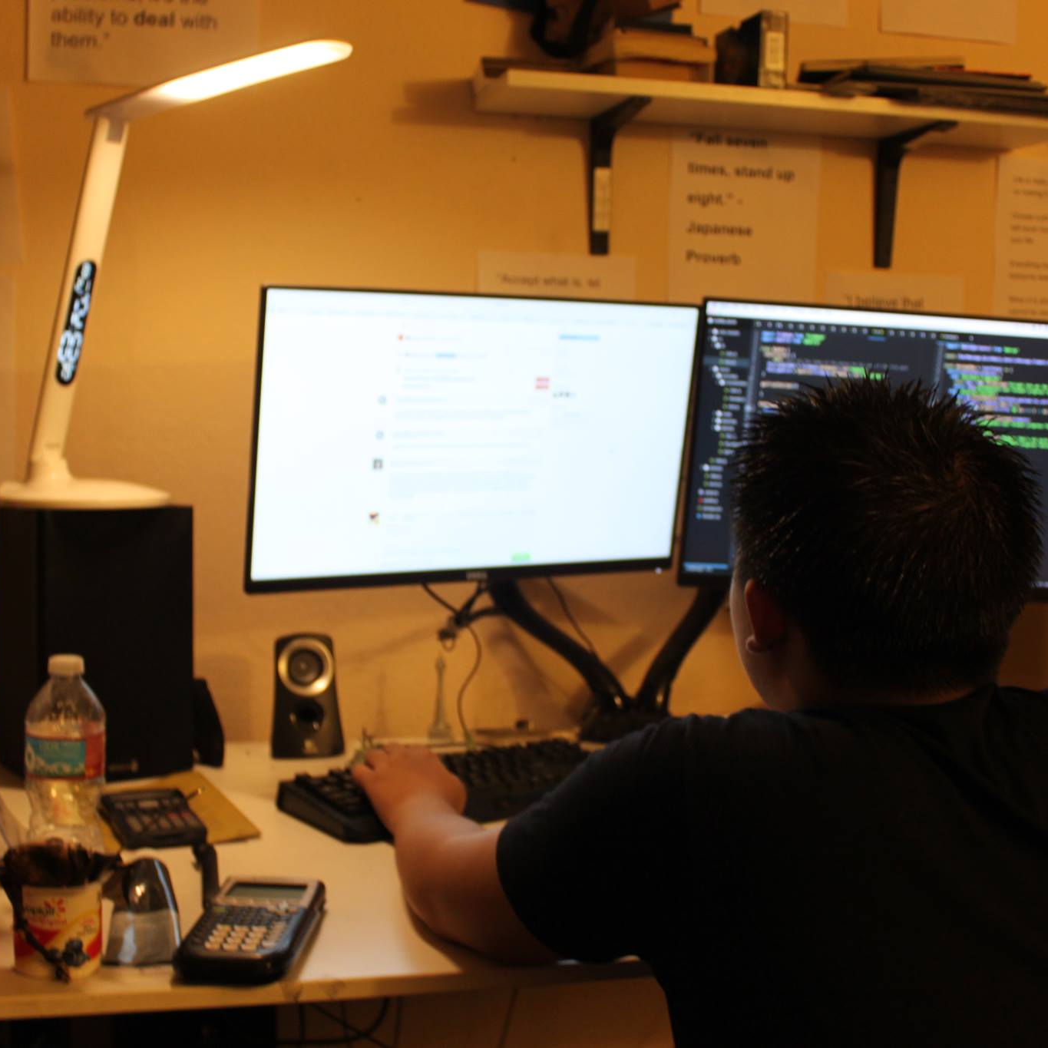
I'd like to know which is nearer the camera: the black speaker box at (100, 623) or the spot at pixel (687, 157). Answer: the black speaker box at (100, 623)
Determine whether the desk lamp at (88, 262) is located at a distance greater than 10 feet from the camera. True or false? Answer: false
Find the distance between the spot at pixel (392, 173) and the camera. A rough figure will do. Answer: about 7 feet
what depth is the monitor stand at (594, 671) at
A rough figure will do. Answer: about 7 feet
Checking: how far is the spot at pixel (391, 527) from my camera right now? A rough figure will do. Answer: about 7 feet
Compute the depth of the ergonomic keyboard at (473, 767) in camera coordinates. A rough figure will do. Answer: about 6 feet
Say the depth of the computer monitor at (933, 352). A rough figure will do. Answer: about 7 feet
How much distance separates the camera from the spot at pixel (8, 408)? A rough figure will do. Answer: about 7 feet
